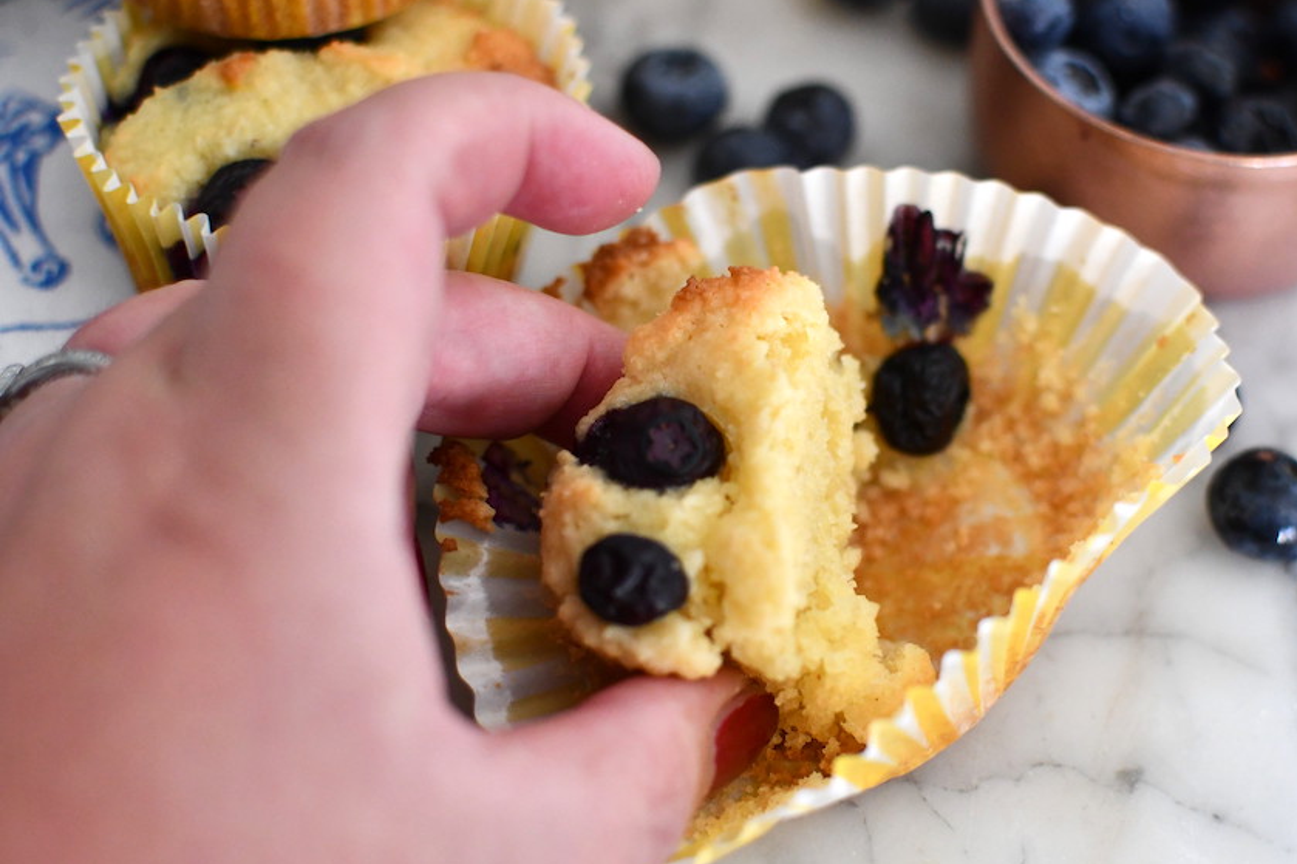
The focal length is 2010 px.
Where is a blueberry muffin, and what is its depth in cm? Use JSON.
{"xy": [731, 506], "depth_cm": 20.4}
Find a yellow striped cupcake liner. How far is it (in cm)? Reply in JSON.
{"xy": [843, 244], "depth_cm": 25.2}
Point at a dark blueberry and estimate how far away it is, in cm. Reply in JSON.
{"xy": [654, 444], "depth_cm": 20.1}
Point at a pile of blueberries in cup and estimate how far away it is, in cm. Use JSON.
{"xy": [1195, 42], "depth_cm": 28.5}
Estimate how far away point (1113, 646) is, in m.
0.246
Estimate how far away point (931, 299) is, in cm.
24.7
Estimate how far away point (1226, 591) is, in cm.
25.3
